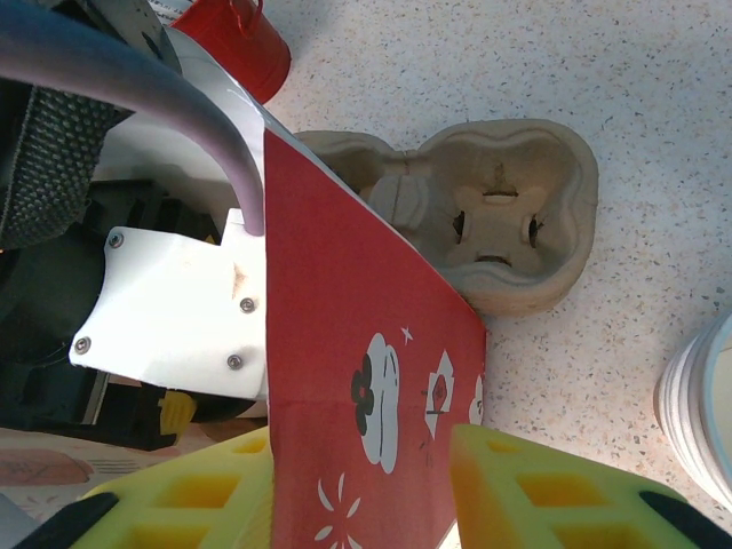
Input: Which one is closer up, the surface at 494,168 or the surface at 317,61?
Output: The surface at 494,168.
Input: Is the surface at 591,165 less than 20 inches out from the lens? Answer yes or no.
Output: Yes.
Input: Determine the additional camera distance of the surface at 275,111 over the surface at 549,392.
Output: 6.0 inches.
Input: please estimate depth for the surface at 375,71
Output: 16.2 inches.
Input: Please determine how far apart the surface at 77,133 and the surface at 591,165 are.
Output: 9.1 inches.
Input: the depth at the surface at 77,133?
Output: 3.5 inches.
Input: What is the true 3D distance from the surface at 494,168 to the surface at 317,61?
Output: 10.1 inches.
